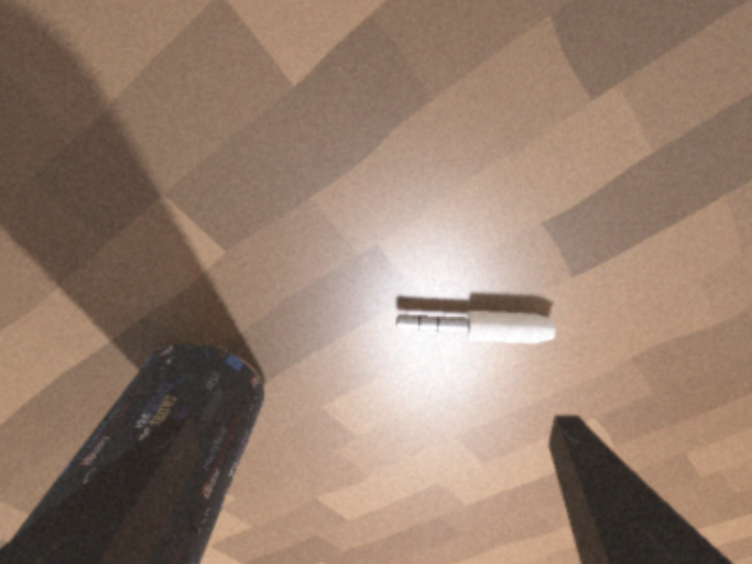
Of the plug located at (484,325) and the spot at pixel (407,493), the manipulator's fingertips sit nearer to the plug located at (484,325).
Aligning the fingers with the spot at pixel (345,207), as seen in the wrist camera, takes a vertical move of 0.013 m up.
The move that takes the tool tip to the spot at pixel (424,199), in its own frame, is 0.011 m to the right, 0.015 m up and 0.088 m forward.
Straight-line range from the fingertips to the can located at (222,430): 0.105 m.
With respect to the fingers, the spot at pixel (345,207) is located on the left.
